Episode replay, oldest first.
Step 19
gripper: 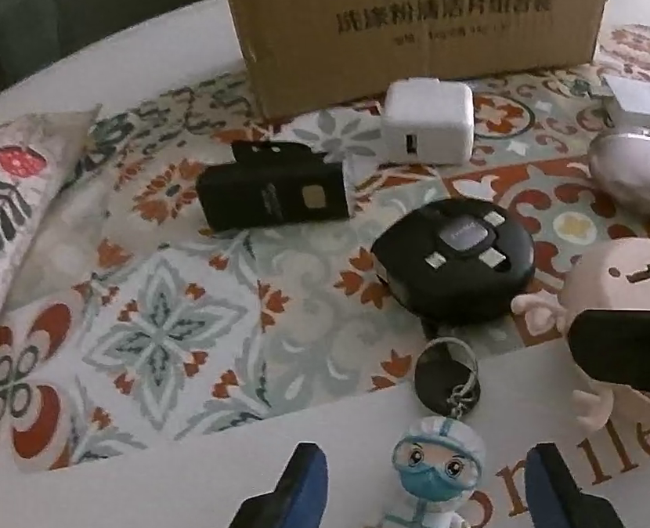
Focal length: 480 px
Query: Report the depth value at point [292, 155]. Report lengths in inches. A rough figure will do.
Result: 8 in
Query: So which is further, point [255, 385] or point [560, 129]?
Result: Point [560, 129]
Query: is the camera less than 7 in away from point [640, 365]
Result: Yes
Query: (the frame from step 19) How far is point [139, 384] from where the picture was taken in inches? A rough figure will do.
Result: 7 in
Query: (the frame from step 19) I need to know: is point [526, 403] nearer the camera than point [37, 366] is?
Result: Yes
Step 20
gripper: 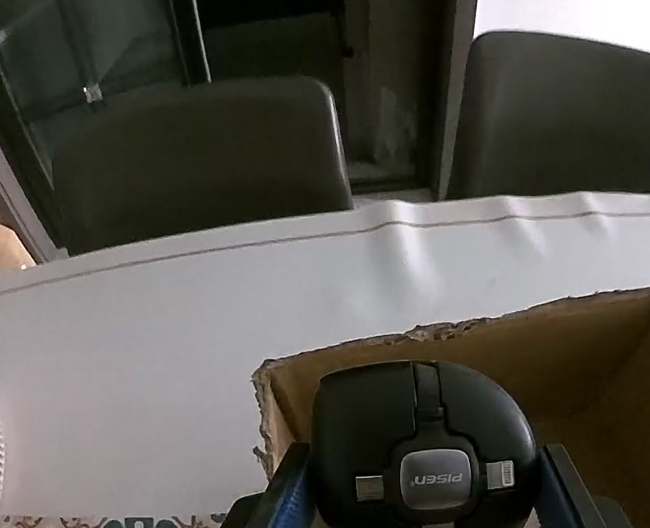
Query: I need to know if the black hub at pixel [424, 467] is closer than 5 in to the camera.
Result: Yes
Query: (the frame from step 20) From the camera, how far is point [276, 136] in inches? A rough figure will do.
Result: 20 in
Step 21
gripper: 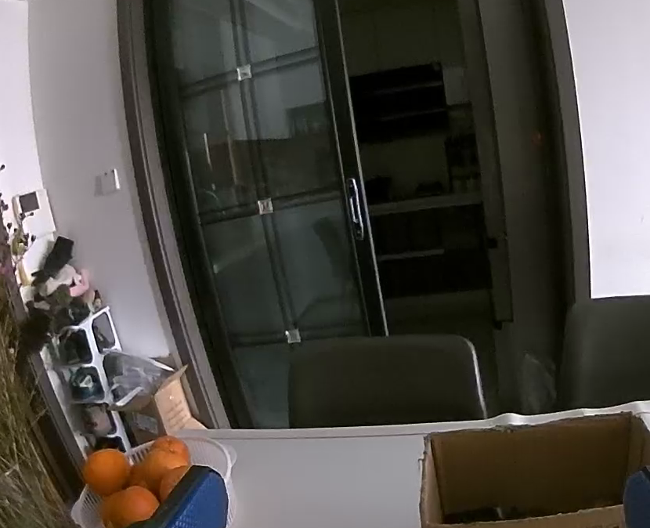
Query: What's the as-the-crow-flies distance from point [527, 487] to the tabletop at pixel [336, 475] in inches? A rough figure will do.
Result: 12 in
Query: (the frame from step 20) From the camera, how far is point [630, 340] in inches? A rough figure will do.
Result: 10 in
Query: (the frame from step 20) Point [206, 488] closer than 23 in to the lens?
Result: Yes
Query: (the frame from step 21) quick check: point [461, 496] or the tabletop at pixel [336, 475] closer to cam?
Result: Point [461, 496]
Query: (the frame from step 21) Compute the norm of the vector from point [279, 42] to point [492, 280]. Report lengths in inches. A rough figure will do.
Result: 47 in
